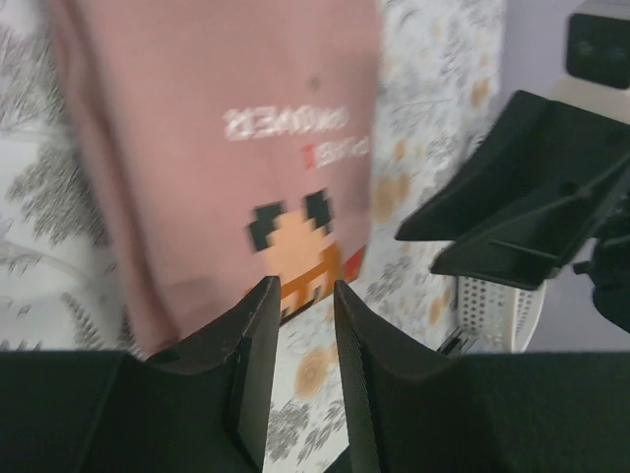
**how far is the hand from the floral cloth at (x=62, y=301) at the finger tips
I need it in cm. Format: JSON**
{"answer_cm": 10.6}

